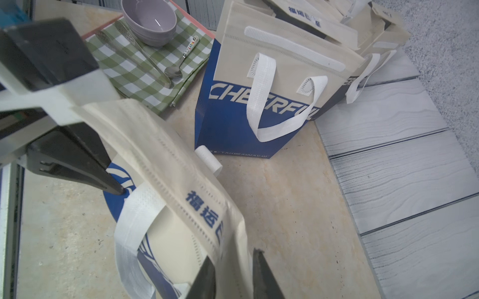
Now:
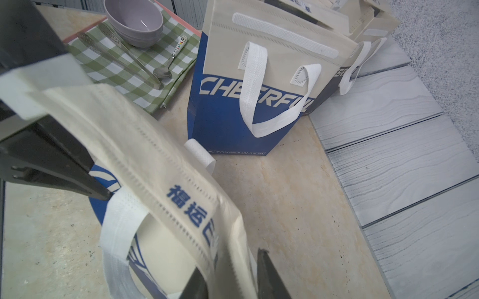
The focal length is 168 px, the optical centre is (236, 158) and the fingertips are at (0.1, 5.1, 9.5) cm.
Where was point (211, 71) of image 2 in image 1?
[221, 78]
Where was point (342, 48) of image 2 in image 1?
[349, 62]
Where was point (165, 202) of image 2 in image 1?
[184, 205]
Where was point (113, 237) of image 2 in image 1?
[127, 231]
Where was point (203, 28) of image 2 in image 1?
[216, 34]
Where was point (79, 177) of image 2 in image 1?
[97, 173]
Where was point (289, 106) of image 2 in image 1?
[294, 113]
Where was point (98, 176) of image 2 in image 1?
[114, 173]
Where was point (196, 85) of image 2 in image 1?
[206, 90]
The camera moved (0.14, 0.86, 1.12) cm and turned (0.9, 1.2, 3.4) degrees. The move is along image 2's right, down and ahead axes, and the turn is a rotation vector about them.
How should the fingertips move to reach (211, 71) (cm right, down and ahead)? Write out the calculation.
Same point in image 1: (221, 78)
Lens distortion: small
Without the rotation = (221, 78) rotated by (-0.9, -1.2, -3.4) degrees = (213, 82)
Disparity in y = 82 - 71 = 11 px
Pixels from centre = 82 - 158 = -76 px
Depth = (focal length * move down - pixels from centre * move ahead) / disparity = (168 * 0.86 - (-76) * 1.12) / 11 = (144.48 - (-85.12)) / 11 = 229.6 / 11 = 20.9 cm
Right of the camera ~ -3.0 cm
Down from the camera ~ -10.2 cm
Offset = (right, down, depth) - fingertips = (-3.0, -10.2, 20.9) - (0.1, 5.1, 9.5) = (-3.1, -15.3, 11.4) cm
If I closed now, would that point be between the fingertips? no
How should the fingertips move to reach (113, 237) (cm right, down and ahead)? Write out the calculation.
Same point in image 1: (127, 231)
Lens distortion: small
Without the rotation = (127, 231) rotated by (-0.9, -1.2, -3.4) degrees = (126, 242)
Disparity in x = 126 - 113 = 13 px
Pixels from centre = 126 - 236 = -110 px
Depth = (focal length * move right - pixels from centre * move ahead) / disparity = (168 * 0.14 - (-110) * 1.12) / 13 = (23.52 - (-123.2)) / 13 = 146.72 / 13 = 11.3 cm
Right of the camera ~ -8.3 cm
Down from the camera ~ 4.9 cm
Offset = (right, down, depth) - fingertips = (-8.3, 4.9, 11.3) - (0.1, 5.1, 9.5) = (-8.4, -0.2, 1.8) cm
If I closed now, would that point be between the fingertips? no
